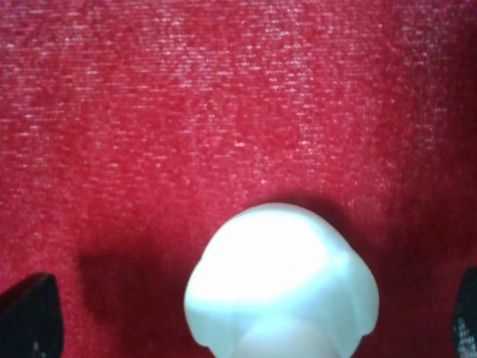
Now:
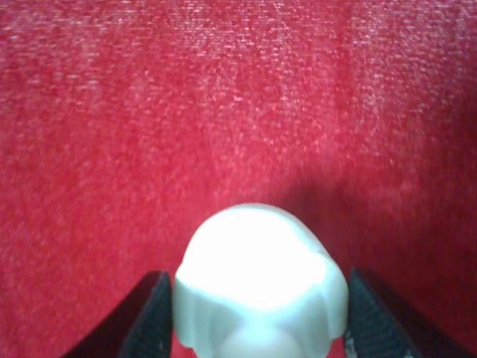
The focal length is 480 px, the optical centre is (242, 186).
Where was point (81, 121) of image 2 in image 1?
[25, 178]
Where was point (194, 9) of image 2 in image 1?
[173, 21]
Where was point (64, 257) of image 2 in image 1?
hidden
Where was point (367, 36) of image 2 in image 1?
[425, 52]
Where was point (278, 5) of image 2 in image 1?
[294, 13]
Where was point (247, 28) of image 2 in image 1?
[249, 47]
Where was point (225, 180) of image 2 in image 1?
hidden
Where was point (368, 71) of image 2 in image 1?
[425, 102]
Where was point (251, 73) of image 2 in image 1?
[257, 108]
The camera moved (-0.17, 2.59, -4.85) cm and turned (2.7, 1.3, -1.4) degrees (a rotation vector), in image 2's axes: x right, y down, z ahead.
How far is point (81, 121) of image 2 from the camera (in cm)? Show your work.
In image 1: (25, 178)
Lens distortion: small
With the camera's turn undone = (25, 178) rotated by (-2.7, -1.3, 1.4) degrees = (12, 195)
Parallax in y = 195 - 121 = 74 px
Pixels from centre = 195 - 186 = 9 px
Depth = (focal length * move down - pixels from centre * move ahead) / parallax = (480 * 2.59 - 9 * (-4.85)) / 74 = (1243.2 - (-43.65)) / 74 = 1286.85 / 74 = 17.4 cm
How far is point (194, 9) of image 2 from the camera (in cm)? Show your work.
In image 1: (173, 21)
Lens distortion: small
With the camera's turn undone = (173, 21) rotated by (-2.7, -1.3, 1.4) degrees = (167, 44)
Parallax in y = 44 - 9 = 35 px
Pixels from centre = 44 - 186 = -142 px
Depth = (focal length * move down - pixels from centre * move ahead) / parallax = (480 * 2.59 - (-142) * (-4.85)) / 35 = (1243.2 - 688.7) / 35 = 554.5 / 35 = 15.8 cm
